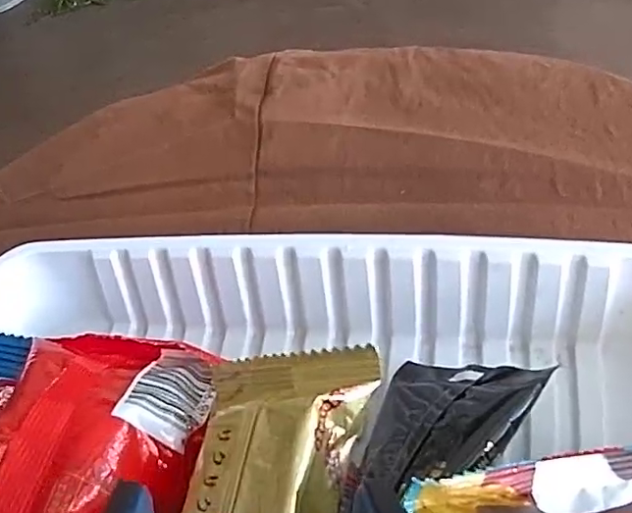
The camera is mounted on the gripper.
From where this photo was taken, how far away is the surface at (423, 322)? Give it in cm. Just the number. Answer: 18.0
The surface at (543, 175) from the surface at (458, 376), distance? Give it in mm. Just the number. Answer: 99
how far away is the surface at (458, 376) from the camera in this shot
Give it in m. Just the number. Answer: 0.147
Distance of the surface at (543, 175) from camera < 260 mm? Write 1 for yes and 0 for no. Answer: 1
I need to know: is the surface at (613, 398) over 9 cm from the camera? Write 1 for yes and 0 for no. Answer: 1
